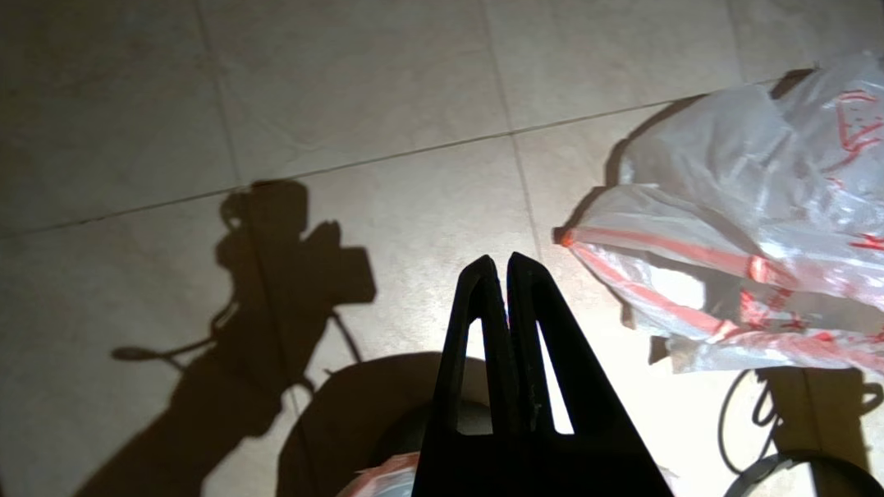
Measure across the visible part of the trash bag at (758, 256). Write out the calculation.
True size ~ 25.9 cm
Edges: (740, 87), (770, 365)
Size in pixels = sqrt((770 - 740)**2 + (365 - 87)**2) = 280 px
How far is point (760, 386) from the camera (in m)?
0.620
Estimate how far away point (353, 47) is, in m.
0.573
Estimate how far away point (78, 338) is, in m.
0.559
